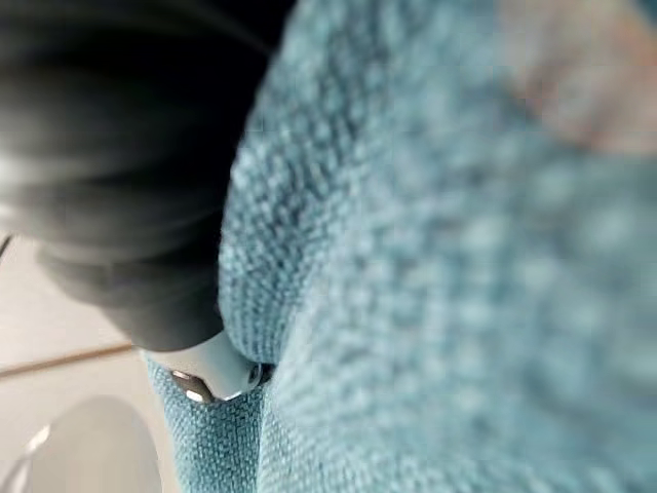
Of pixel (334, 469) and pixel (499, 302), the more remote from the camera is pixel (334, 469).
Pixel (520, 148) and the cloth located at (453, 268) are 1.7 centimeters apart.
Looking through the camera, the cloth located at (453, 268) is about 4.1 centimeters away.
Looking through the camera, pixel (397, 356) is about 4.7 centimeters away.
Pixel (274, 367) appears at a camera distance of 7.9 centimeters.
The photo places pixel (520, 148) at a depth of 3.8 centimeters.
